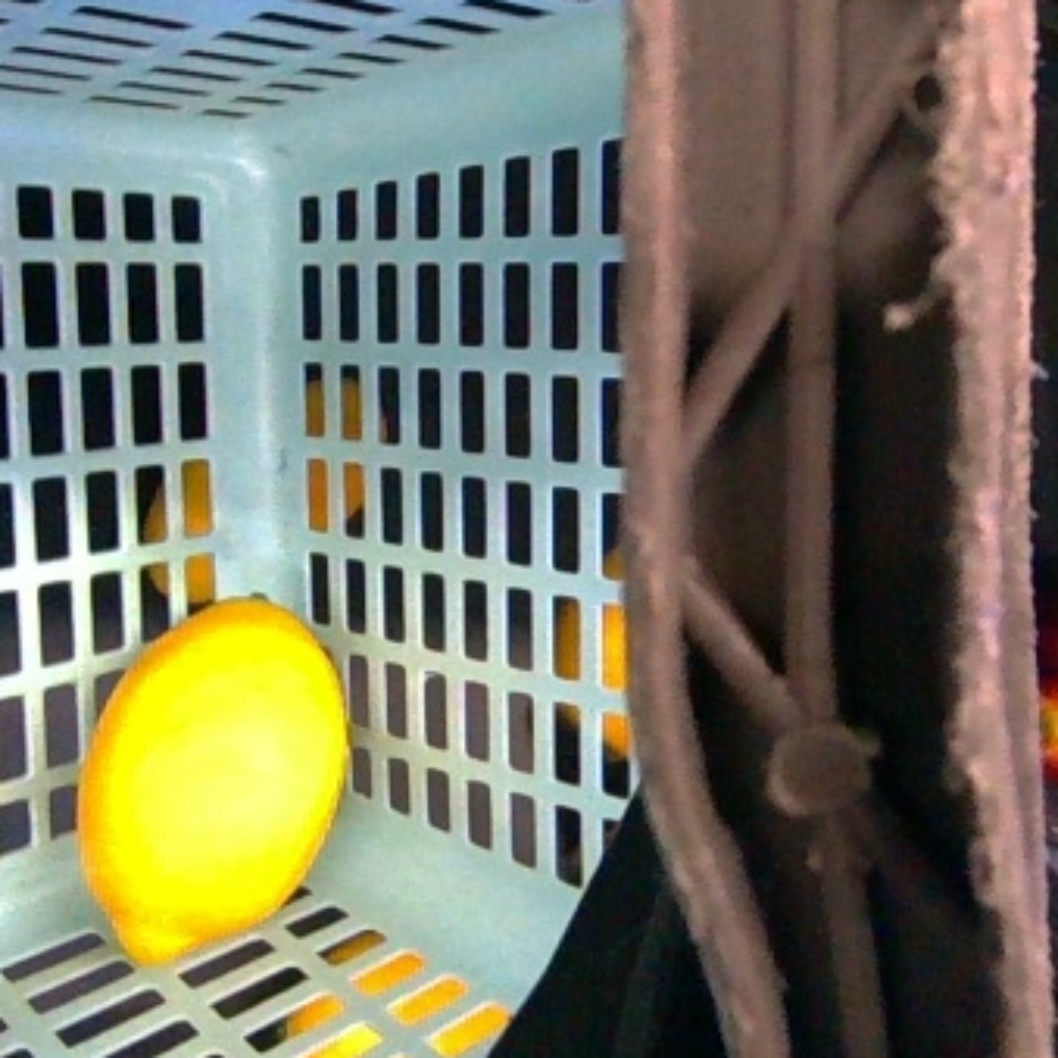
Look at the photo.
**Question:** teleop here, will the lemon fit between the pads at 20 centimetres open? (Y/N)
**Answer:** Y

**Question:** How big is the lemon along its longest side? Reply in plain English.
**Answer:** Looks like 8.9 centimetres.

